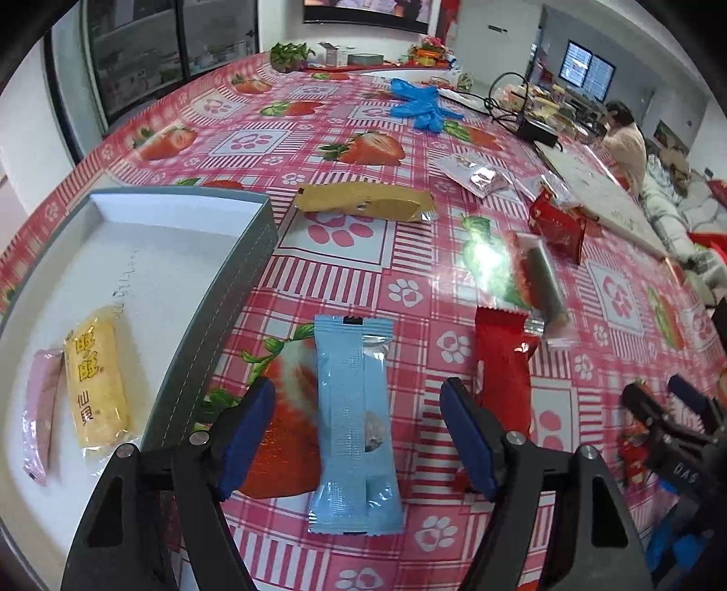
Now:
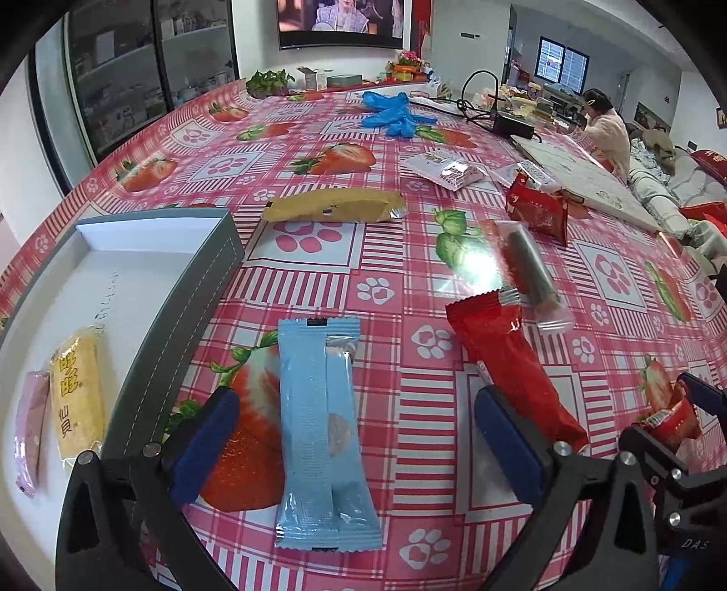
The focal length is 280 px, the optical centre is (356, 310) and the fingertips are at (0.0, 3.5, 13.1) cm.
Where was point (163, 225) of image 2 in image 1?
[190, 203]
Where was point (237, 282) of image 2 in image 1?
[268, 270]
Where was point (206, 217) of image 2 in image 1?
[242, 200]
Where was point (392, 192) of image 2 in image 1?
[422, 191]
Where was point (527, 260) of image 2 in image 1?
[543, 277]
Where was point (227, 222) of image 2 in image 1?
[267, 210]
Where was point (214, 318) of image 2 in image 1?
[246, 306]
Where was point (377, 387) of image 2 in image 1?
[404, 386]
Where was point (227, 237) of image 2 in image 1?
[265, 224]
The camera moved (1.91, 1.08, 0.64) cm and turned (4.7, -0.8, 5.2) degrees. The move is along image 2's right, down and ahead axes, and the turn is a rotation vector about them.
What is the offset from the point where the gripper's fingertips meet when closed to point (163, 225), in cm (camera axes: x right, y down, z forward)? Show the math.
Match in image 1: (190, 203)
Lens distortion: too large to triangulate
Depth by eye ≈ 15.1 cm
Right of the camera ≈ -13.2 cm
Down from the camera ≈ -5.8 cm
From the fingertips = (right, down, depth) − fingertips = (-13.2, -5.8, 15.1) − (0.0, 3.5, 13.1) = (-13.2, -9.3, 2.0) cm
Would the fingertips close on that exact spot? no
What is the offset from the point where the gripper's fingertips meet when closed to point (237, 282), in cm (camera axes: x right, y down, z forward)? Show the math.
Match in image 1: (268, 270)
Lens distortion: too large to triangulate
Depth by eye ≈ 15.2 cm
Right of the camera ≈ -7.0 cm
Down from the camera ≈ -1.6 cm
From the fingertips = (right, down, depth) − fingertips = (-7.0, -1.6, 15.2) − (0.0, 3.5, 13.1) = (-7.0, -5.1, 2.1) cm
Would the fingertips close on that exact spot? no
